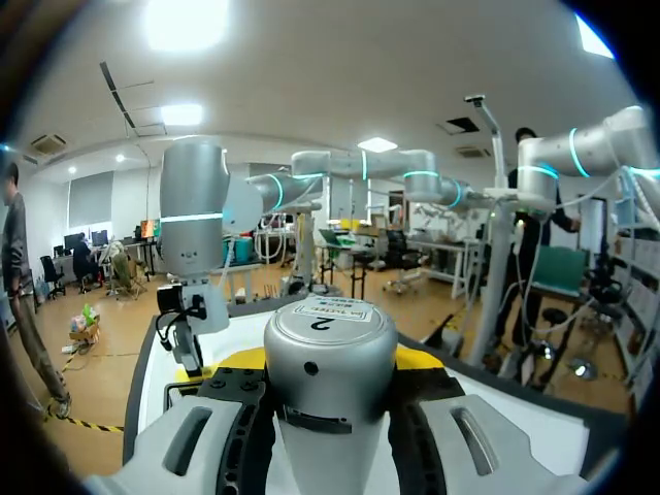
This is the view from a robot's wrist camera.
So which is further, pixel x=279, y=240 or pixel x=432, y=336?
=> pixel x=279, y=240
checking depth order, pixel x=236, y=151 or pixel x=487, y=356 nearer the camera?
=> pixel x=487, y=356
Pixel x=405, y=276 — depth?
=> 3.56 metres
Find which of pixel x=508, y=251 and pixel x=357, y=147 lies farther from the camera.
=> pixel x=357, y=147
